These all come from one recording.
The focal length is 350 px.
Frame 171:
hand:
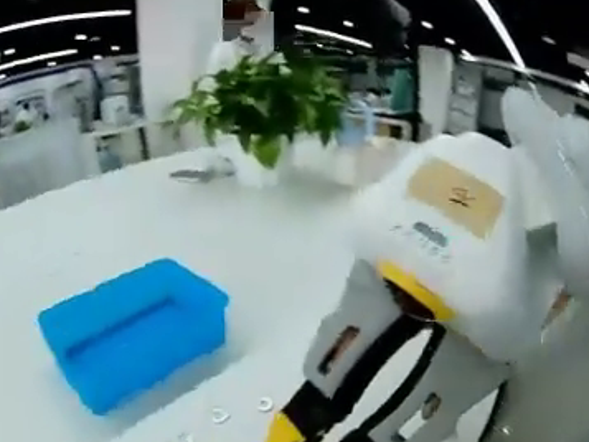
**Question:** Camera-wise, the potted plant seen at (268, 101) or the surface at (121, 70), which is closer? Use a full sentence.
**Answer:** Of the potted plant seen at (268, 101) and the surface at (121, 70), the one in front from the camera's view is the potted plant seen at (268, 101).

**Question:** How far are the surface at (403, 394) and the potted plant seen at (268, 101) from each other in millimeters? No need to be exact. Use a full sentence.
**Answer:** The real-world distance between the surface at (403, 394) and the potted plant seen at (268, 101) is approximately 595 millimeters.

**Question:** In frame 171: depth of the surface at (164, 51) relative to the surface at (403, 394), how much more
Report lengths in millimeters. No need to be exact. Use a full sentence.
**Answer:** The range offset of the surface at (164, 51) beyond the surface at (403, 394) is 2799 millimeters.

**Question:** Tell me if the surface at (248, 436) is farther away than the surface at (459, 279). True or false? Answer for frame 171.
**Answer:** True.

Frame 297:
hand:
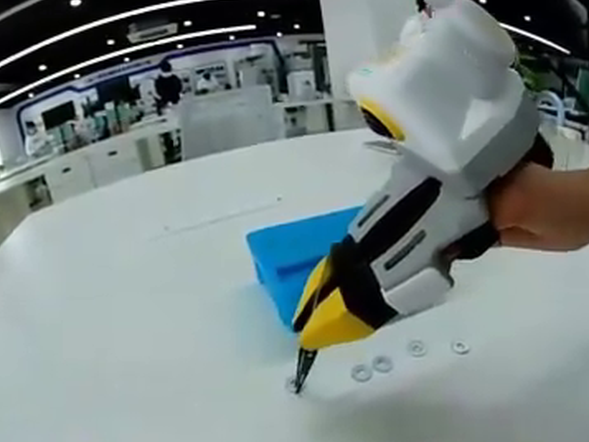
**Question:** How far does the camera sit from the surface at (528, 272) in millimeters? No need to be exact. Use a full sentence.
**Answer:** The range from the camera to the surface at (528, 272) is 345 millimeters.

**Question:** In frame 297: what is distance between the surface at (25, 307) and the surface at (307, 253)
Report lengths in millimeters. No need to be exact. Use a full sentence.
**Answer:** As the crow flies, the surface at (25, 307) to the surface at (307, 253) is 416 millimeters.

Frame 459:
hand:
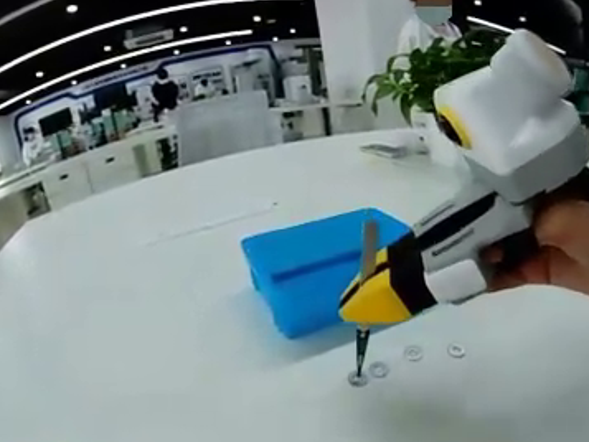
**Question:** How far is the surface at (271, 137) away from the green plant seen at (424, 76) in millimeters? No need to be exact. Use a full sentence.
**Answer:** The distance separating the surface at (271, 137) and the green plant seen at (424, 76) is roughly 1166 millimeters.

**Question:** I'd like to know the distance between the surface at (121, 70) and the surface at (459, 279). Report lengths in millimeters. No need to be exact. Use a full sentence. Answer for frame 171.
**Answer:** The surface at (459, 279) lies at a distance from the surface at (121, 70) of about 5817 millimeters.

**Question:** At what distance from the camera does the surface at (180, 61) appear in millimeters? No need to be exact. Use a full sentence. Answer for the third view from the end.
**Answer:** By my estimate, the surface at (180, 61) is 2851 millimeters from the camera.

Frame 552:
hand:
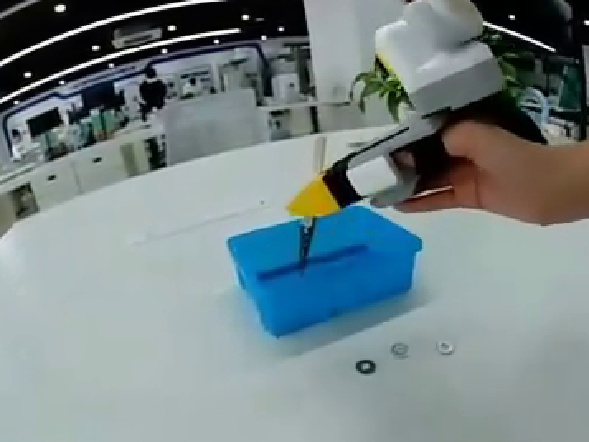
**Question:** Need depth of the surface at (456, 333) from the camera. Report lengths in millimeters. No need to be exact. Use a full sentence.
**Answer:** The surface at (456, 333) sits 275 millimeters from the camera.

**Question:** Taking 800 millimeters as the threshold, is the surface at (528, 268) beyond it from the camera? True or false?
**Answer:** False.

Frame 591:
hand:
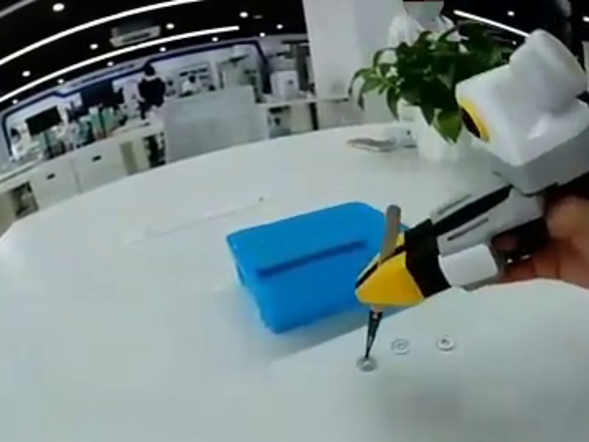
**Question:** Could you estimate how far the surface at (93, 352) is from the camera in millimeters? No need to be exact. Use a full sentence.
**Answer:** From the viewpoint of this photo, the surface at (93, 352) is 293 millimeters away.

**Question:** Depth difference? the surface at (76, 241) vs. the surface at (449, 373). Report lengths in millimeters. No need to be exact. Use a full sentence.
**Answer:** How much farther the surface at (76, 241) is than the surface at (449, 373) from the camera: 346 millimeters.

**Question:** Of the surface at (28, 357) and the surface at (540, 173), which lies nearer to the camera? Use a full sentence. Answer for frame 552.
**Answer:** Out of the surface at (28, 357) and the surface at (540, 173), closest to the camera is the surface at (540, 173).

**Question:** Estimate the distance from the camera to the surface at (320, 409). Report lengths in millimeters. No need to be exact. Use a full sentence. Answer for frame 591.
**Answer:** The distance between the lens and the surface at (320, 409) is 218 millimeters.

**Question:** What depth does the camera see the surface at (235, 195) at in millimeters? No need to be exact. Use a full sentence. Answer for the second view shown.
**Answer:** The surface at (235, 195) lies at roughly 671 millimeters from the camera.

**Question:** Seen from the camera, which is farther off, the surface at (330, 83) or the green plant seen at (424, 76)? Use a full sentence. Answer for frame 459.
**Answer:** Ranking the surface at (330, 83) and the green plant seen at (424, 76) by depth, the farther comes out as the surface at (330, 83).

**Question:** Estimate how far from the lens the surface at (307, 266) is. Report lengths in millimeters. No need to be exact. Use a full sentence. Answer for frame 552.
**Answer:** The distance from the camera to the surface at (307, 266) comes out to 393 millimeters.

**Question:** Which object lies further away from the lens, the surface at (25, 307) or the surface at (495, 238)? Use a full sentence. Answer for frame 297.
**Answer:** Comparing how far the surface at (25, 307) and the surface at (495, 238) are from the camera, the farther is the surface at (25, 307).

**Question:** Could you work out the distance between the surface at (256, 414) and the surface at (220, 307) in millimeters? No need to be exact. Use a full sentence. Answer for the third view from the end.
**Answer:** The actual distance between the surface at (256, 414) and the surface at (220, 307) is close to 148 millimeters.

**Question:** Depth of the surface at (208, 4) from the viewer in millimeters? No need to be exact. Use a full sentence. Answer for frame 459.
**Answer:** From the lens, the surface at (208, 4) is about 4126 millimeters away.

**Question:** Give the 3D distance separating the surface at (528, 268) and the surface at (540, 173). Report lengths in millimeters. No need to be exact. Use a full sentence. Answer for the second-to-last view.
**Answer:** The straight-line distance between the surface at (528, 268) and the surface at (540, 173) is 248 millimeters.

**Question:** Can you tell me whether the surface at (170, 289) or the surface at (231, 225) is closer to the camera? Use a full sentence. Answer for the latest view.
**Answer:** Looking at the surface at (170, 289) and the surface at (231, 225), the camera sits closer to the surface at (170, 289).

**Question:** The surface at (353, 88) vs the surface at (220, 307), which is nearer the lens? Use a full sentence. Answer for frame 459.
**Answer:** The surface at (353, 88) and the surface at (220, 307) differ in depth, and the closer of them is the surface at (220, 307).

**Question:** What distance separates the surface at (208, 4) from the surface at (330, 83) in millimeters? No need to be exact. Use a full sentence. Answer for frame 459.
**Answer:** Between the surface at (208, 4) and the surface at (330, 83), the distance is 2304 millimeters.

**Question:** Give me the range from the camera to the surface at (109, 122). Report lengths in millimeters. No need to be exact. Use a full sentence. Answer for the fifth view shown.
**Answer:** The camera is separated from the surface at (109, 122) by 4595 millimeters.

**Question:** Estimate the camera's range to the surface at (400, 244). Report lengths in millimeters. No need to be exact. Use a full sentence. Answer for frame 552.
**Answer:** The estimated depth of the surface at (400, 244) from the camera is 354 millimeters.

